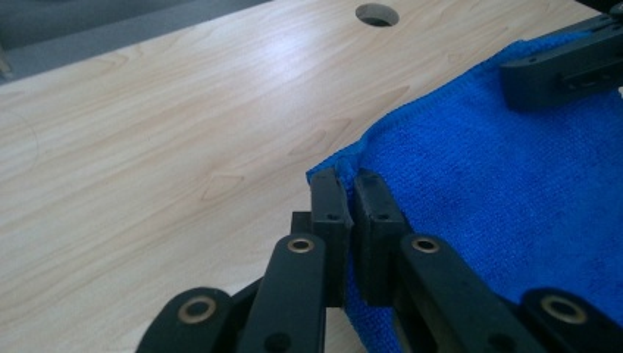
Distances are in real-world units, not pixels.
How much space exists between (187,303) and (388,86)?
269 mm

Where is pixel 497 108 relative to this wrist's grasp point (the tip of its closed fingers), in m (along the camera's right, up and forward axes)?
(0.076, 0.039, 0.033)

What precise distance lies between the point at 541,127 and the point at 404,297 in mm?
132

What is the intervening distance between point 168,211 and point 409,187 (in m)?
0.159

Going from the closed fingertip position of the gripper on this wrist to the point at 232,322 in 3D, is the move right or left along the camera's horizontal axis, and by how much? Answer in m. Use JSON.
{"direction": "left", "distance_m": 0.024}

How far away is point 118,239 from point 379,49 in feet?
0.913

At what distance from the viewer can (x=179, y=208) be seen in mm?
205

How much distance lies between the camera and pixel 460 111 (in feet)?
0.475

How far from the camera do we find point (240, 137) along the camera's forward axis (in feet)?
0.792

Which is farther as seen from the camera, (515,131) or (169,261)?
(169,261)

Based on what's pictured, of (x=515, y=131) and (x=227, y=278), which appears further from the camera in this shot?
(x=227, y=278)

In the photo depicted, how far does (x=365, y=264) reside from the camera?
7.9 cm

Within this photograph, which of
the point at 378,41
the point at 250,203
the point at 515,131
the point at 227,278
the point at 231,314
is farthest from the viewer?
the point at 378,41

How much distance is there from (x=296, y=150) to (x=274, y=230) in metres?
0.066

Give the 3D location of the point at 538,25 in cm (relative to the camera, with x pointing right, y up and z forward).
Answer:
(26.3, 17.5, 36.7)

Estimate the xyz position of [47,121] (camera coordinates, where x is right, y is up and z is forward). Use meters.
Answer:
(-0.198, 0.041, 0.237)

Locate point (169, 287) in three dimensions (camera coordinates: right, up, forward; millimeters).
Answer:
(-80, -62, 178)

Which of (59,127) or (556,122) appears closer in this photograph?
(556,122)

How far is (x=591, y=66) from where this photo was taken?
10.1cm

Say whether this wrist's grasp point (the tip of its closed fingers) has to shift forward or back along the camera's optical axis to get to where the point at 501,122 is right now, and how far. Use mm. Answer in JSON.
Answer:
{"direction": "forward", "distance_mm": 35}

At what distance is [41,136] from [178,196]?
0.118 m

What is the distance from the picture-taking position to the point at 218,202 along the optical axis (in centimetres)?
21.0

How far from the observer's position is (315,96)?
0.894 ft

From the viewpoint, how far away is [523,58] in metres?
0.118

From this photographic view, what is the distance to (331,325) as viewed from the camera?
0.172 metres

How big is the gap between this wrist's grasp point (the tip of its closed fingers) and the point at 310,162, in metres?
0.121

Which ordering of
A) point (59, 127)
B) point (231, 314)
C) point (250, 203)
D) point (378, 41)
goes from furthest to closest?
point (378, 41) → point (59, 127) → point (250, 203) → point (231, 314)
